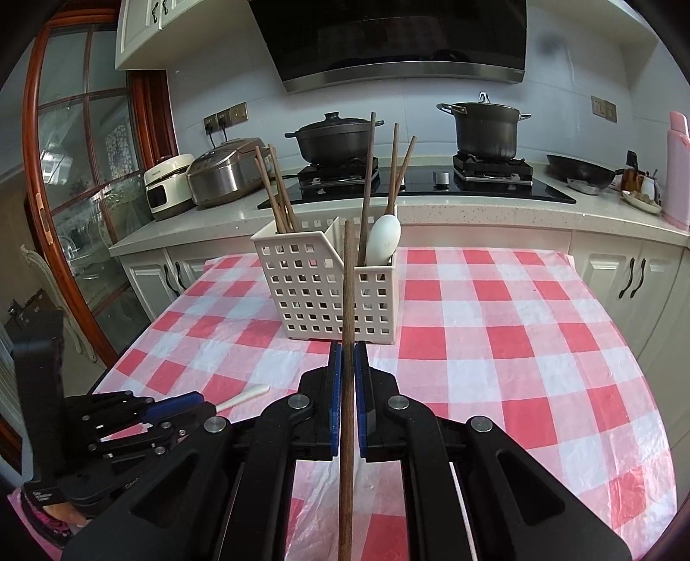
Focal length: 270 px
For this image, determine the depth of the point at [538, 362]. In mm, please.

237 millimeters, roughly.

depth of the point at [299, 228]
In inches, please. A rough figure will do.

About 13 inches.

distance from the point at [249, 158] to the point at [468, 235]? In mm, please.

About 751 millimeters.

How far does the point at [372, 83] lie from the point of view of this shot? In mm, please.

Maybe 801 millimeters.

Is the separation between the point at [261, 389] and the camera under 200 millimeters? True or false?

False.

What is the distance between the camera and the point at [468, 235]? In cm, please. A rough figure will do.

Its depth is about 48 centimeters.

